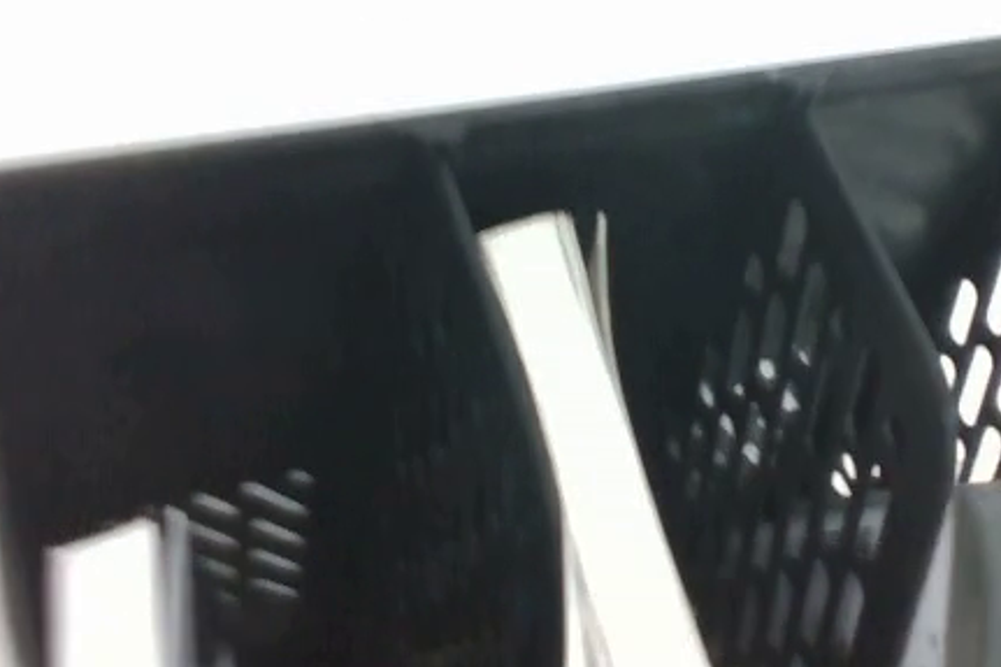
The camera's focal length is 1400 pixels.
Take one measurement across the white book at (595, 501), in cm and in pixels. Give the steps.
Actual size ≈ 1.5 cm
Edges: (562, 512), (646, 485)
Apparent size = √((646 - 562)² + (512 - 485)²) = 88 px
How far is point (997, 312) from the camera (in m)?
0.39
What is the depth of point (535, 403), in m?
0.24
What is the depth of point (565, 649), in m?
0.23
